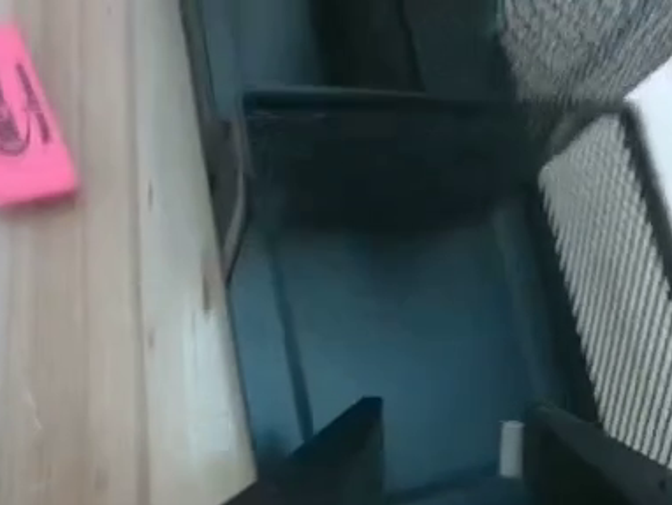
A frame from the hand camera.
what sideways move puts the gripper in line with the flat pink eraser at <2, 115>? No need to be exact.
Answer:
11 cm to the left
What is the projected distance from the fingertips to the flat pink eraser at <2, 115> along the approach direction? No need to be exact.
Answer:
5 cm
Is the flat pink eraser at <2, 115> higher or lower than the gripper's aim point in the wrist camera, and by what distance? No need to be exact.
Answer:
5 cm up
